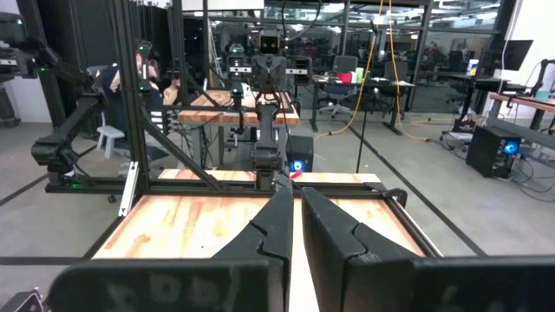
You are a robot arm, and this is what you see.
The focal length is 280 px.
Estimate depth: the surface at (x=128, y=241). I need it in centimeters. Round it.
Roughly 64 cm from the viewpoint.
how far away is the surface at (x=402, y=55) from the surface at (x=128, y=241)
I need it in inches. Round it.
About 192 in, straight-line.
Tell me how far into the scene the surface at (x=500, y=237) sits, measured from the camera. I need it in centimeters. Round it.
About 207 cm from the camera.
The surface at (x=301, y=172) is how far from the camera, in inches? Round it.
Looks like 38 in.
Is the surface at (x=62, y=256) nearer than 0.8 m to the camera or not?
no
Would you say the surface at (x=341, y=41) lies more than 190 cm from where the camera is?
yes
